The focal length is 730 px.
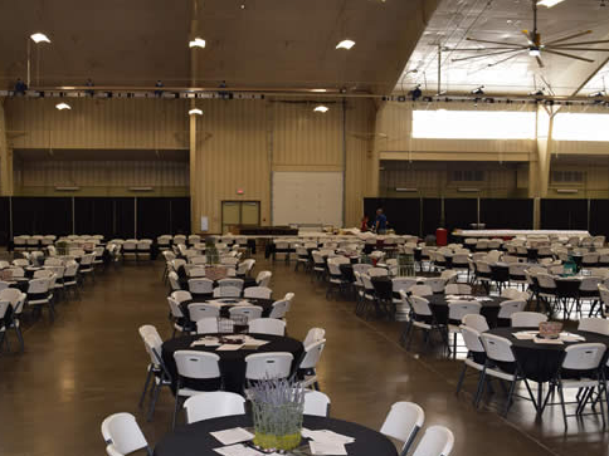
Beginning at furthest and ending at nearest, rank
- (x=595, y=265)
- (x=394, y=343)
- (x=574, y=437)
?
(x=595, y=265), (x=394, y=343), (x=574, y=437)

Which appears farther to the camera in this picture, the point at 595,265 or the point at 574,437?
the point at 595,265

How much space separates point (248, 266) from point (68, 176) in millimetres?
17117

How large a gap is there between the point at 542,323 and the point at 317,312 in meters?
6.32

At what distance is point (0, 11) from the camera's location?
20.9m

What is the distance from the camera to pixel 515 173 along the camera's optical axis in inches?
1236

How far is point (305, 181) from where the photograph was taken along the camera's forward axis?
28.1 meters

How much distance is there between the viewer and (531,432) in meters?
6.22

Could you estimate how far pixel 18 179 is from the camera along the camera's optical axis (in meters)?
28.2

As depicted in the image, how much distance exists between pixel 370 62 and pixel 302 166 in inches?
198

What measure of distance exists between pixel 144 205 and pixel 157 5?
30.8 ft

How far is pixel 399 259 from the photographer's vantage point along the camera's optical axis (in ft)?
40.0

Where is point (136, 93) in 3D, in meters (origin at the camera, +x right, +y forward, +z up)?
(-5.50, 23.58, 4.41)

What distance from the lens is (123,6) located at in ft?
68.2

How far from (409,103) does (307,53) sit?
553 centimetres

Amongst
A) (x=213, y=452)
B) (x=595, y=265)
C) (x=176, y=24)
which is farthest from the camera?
(x=176, y=24)

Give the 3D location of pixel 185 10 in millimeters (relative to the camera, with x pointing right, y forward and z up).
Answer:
(-3524, 21435, 6441)

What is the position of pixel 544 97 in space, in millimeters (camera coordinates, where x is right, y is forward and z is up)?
(7242, 22522, 3958)

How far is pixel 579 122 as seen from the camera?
29.4m

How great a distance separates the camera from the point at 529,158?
95.4 ft

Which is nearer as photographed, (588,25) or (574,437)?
(574,437)

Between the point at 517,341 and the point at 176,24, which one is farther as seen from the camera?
the point at 176,24

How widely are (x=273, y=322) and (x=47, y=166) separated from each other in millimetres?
24132
